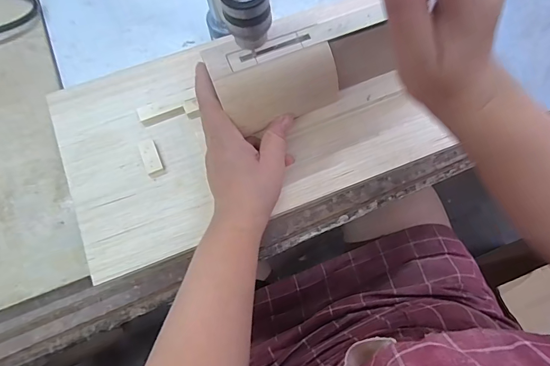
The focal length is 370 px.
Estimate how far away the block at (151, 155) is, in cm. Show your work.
Edges: (145, 140), (157, 175)
Physical span ≈ 3.6 cm
Span in pixels = √((157 − 145)² + (175 − 140)²) = 37 px
Depth = focal length × physical span / span in pixels = 370 × 3.6 / 37 = 36.0 cm
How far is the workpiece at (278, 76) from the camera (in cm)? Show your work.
Edges: (218, 97), (331, 49)
Physical span ≈ 10.4 cm
Span in pixels = √((331 − 218)² + (97 − 49)²) = 123 px
Depth = focal length × physical span / span in pixels = 370 × 10.4 / 123 = 31.3 cm
